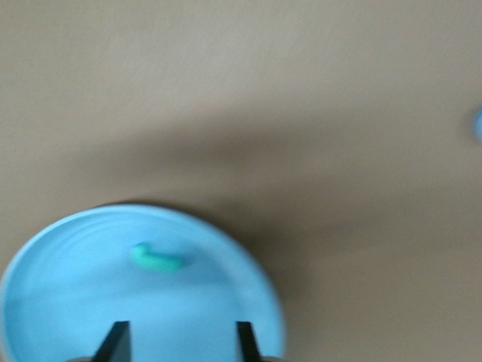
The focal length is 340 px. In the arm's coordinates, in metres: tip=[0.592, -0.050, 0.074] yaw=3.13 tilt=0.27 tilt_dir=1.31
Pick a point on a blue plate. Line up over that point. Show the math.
Blue plate: at (152, 267)
Spot straight below the gripper: (195, 263)
Gap right in the image ≈ -0.029 m
Gap up in the image ≈ -0.001 m
Image right, in the arm's axes = (cos(yaw), sin(yaw)) = (cos(3.13), sin(3.13)) = (-1.000, 0.012)
Image up, in the arm's axes = (-sin(yaw), cos(yaw)) = (-0.012, -1.000)
Move = gap right × image right + gap up × image up = -0.029 × (-1.000, 0.012) + (-0.001) × (-0.012, -1.000) = (0.029, 0.001) m
New position = tip + move = (0.592, -0.050) + (0.029, 0.001) = (0.621, -0.049) m
Length of the move = √(0.029² + 0.001²) = 0.029 m
Already lined up (within 0.02 m)? 0.029 ≥ 0.02, so no
